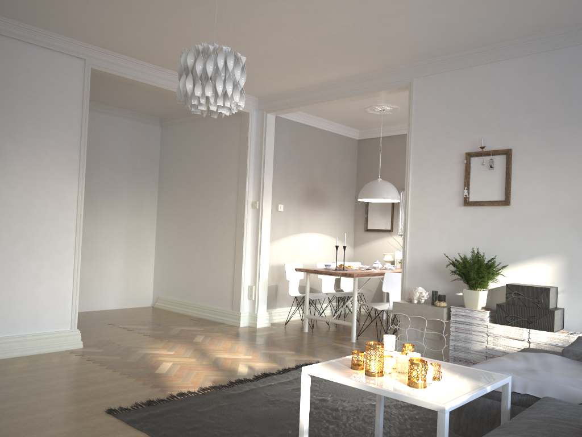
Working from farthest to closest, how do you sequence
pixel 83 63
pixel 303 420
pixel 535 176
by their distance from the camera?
pixel 83 63
pixel 535 176
pixel 303 420

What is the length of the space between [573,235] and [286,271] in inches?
130

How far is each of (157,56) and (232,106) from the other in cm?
266

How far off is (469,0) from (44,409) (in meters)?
3.83

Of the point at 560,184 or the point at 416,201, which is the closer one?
the point at 560,184

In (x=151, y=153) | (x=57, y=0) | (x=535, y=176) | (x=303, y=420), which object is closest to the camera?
(x=303, y=420)

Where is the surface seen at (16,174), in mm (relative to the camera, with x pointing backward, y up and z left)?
(-4266, 440, 2326)

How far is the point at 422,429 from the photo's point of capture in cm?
298

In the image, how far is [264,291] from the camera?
20.3 ft

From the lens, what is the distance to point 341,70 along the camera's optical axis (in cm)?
501

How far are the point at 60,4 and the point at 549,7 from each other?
3.56m

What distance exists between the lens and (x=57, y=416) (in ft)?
9.67

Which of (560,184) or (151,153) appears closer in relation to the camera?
(560,184)

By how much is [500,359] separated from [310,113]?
4.62 meters

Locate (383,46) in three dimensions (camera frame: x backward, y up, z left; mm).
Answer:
(-4350, 1553, -802)

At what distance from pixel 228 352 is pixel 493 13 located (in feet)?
11.7

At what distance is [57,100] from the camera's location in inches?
177

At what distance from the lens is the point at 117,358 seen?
170 inches

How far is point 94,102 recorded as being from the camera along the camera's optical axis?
6695mm

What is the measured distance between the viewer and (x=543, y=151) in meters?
3.99

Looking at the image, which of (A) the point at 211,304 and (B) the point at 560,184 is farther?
(A) the point at 211,304

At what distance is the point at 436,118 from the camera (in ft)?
15.2

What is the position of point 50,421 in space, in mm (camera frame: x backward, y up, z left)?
(-2864, -1109, 1365)
